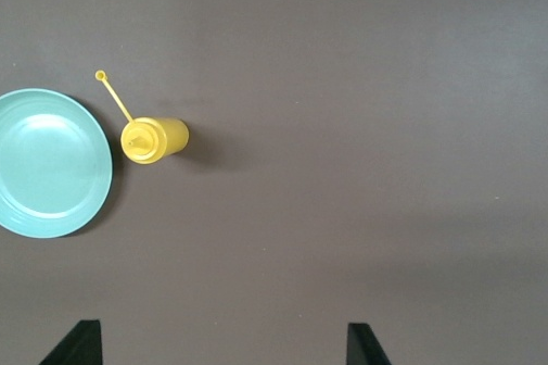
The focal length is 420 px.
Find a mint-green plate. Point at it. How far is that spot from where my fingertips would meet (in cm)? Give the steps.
Where the fingertips would meet: at (227, 331), depth ~ 16.4 cm
Mint-green plate: at (37, 154), depth ~ 57.1 cm
Forward = object depth - fingertip depth = 57.1 - 16.4 = 40.7 cm
Right of the fingertips ~ -28.7 cm
Down from the fingertips ~ -9.3 cm
Straight-line distance = sqrt(forward**2 + right**2 + down**2) = sqrt(40.7**2 + (-28.7)**2 + (-9.3)**2) = 50.7 cm
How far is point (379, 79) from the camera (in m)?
0.55
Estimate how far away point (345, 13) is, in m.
0.54
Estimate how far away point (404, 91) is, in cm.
55.2
